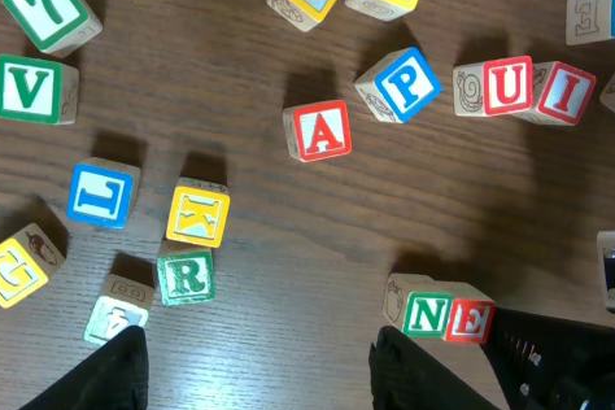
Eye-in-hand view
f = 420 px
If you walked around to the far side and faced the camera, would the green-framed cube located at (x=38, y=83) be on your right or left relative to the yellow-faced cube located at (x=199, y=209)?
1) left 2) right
2

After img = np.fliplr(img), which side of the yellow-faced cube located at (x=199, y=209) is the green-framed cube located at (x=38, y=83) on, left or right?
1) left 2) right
2

